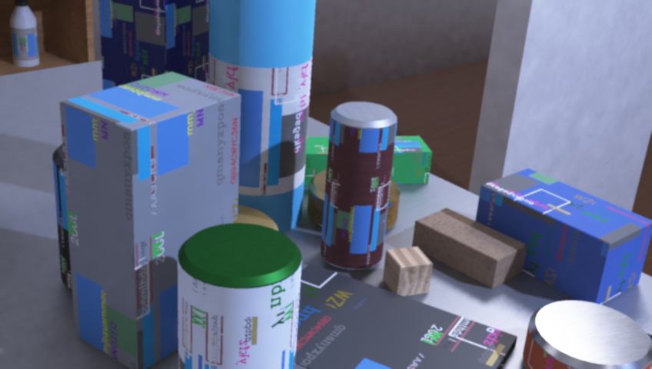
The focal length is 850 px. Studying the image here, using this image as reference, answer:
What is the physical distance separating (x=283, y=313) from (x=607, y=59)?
1585 mm

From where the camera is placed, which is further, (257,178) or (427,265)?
(257,178)

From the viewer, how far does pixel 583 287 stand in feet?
2.24

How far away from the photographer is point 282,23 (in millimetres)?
676

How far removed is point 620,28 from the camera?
1889 millimetres

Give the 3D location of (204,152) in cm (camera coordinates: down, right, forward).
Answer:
(-2.1, -7.9, 55.2)

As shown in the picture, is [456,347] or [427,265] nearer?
[456,347]

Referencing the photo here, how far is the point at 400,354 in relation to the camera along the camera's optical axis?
590 mm

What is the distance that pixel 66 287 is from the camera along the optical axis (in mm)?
657

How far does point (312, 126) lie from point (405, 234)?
274 mm

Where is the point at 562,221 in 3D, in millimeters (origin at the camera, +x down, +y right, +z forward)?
(30, 191, 684)

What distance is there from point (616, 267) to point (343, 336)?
236 mm

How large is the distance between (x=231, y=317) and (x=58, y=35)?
171.0cm

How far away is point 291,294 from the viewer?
500 millimetres

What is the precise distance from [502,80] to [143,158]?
4.313ft

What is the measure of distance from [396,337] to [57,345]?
0.781 feet

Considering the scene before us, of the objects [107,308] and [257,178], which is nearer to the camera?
[107,308]

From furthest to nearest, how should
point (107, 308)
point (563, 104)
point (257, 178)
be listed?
point (563, 104), point (257, 178), point (107, 308)

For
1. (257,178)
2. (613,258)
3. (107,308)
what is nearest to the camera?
(107,308)

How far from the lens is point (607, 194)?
84.52 inches

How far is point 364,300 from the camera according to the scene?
649 mm

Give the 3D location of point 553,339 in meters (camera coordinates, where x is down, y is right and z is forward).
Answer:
(0.105, 0.155, 0.576)

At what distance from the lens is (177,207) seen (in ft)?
1.79
